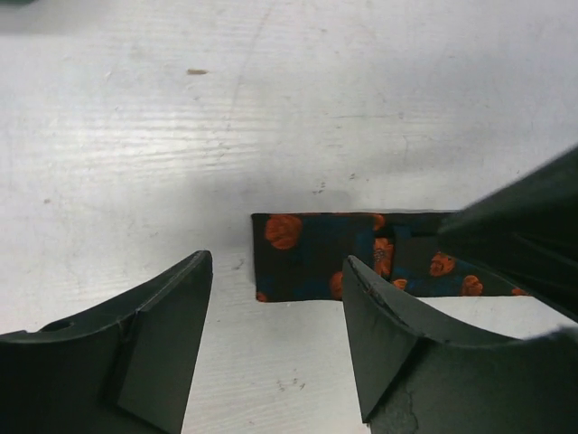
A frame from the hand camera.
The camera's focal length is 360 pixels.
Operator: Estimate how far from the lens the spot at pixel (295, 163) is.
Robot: ~24.9 cm
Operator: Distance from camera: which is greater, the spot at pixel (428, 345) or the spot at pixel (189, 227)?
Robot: the spot at pixel (189, 227)
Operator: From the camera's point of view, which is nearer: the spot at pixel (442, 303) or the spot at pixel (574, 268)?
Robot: the spot at pixel (574, 268)
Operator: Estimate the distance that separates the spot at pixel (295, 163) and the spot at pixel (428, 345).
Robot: ~20.1 cm
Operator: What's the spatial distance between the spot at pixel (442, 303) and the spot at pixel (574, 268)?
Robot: ~17.1 cm
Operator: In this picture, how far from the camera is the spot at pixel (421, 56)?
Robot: ~25.8 cm
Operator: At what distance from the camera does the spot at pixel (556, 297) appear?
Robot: ~13.2 cm
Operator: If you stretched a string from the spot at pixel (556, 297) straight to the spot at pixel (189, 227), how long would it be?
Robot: ~20.1 cm
